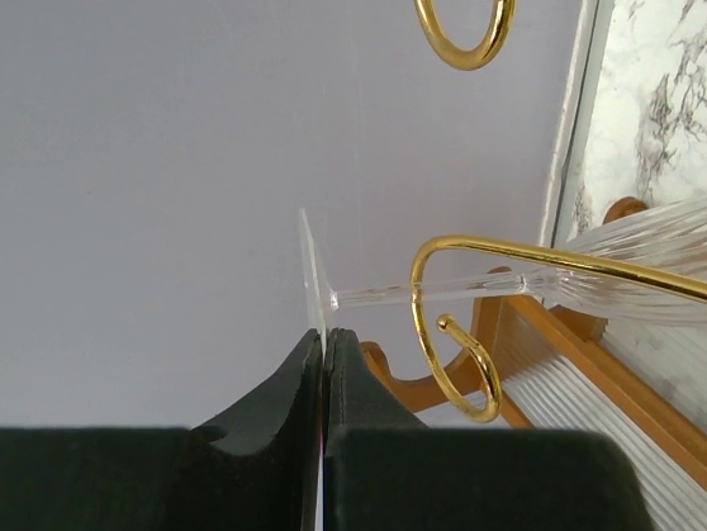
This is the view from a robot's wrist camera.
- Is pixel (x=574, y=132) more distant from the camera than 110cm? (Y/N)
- N
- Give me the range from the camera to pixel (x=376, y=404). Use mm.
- 88mm
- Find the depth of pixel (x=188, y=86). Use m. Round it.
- 0.40m
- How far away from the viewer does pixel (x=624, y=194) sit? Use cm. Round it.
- 49cm
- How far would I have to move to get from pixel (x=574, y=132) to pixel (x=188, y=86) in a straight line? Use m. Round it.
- 0.39m
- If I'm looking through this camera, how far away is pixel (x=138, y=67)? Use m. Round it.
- 0.38m
